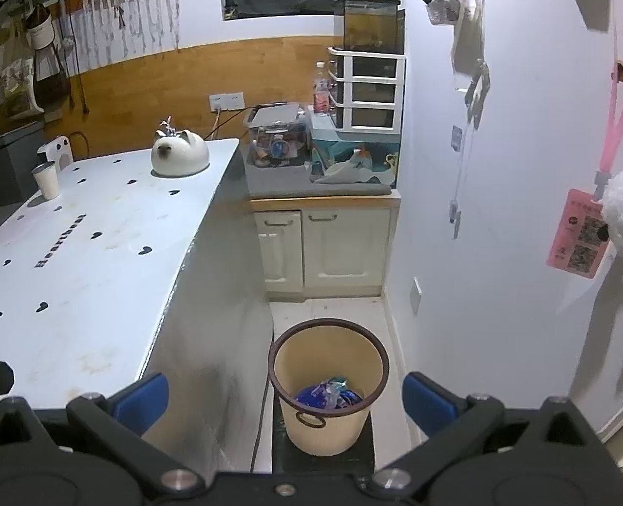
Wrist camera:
Q1. Find the distance between the spot at (x=368, y=303) and the camera.
A1. 1.57 metres

Q2. I'd like to know the distance between the spot at (x=63, y=251) and the spot at (x=359, y=189).
A2. 1.00 metres

Q3. Work out how far the spot at (x=109, y=82) is from the camera's viewpoint.
A3. 1.51 metres

Q4. Measure the straight-line distance from the spot at (x=73, y=104) to the spot at (x=406, y=88).
A4. 1.67 metres

Q5. please estimate depth for the spot at (x=63, y=251)
A5. 0.64 metres

Q6. How far does the spot at (x=406, y=88) lie from the point of view of this shot?
A6. 1.12 metres

Q7. Does the camera see the spot at (x=193, y=83) from a shorter distance than the spot at (x=359, y=189)? (yes/no)
A7. No

